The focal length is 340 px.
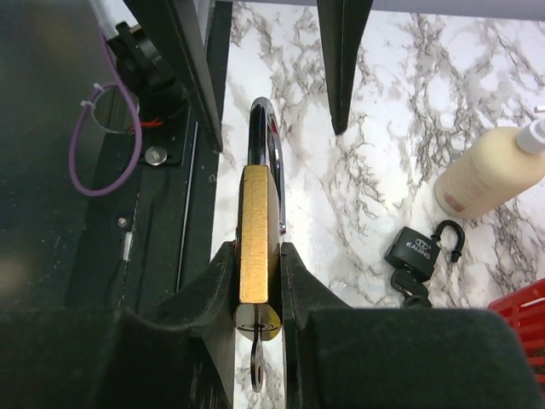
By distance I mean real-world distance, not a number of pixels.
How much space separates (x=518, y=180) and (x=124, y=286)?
45.6cm

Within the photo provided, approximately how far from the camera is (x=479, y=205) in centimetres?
41.0

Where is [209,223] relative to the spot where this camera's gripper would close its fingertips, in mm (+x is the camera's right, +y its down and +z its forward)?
(-78, 3, 285)

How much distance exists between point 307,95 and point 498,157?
0.926 feet

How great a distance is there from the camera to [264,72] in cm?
53.9

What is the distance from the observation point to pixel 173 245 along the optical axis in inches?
16.44

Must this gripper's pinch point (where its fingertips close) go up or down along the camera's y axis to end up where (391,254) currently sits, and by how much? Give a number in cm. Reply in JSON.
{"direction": "down", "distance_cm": 3.8}

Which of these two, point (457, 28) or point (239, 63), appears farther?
point (457, 28)

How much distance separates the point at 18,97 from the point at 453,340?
0.630 metres

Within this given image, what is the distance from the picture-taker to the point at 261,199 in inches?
4.54

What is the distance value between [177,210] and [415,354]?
0.428 meters

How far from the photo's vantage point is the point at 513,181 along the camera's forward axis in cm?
35.5

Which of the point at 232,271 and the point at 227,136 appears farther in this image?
the point at 227,136

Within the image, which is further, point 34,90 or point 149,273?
point 34,90

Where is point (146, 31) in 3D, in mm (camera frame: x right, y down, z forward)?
(-47, -64, 122)

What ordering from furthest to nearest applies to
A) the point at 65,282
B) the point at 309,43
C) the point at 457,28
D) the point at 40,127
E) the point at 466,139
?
the point at 457,28, the point at 309,43, the point at 466,139, the point at 40,127, the point at 65,282

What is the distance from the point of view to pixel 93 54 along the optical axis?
533mm

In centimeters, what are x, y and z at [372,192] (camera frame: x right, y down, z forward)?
(13.6, -2.0, 46.4)

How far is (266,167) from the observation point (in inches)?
4.81

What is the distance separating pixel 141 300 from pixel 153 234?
0.081 metres

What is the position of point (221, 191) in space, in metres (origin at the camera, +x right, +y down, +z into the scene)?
(-0.071, -0.020, 0.451)

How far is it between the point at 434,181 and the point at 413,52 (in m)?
0.256

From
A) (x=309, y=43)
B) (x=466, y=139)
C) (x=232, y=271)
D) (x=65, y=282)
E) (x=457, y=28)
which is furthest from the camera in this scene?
(x=457, y=28)

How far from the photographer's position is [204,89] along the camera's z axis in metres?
0.146

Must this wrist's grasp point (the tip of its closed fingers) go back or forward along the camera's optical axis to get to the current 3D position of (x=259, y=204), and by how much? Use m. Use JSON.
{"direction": "back", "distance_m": 0.035}

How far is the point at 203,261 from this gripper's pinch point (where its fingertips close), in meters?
0.281

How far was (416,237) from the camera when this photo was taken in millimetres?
413
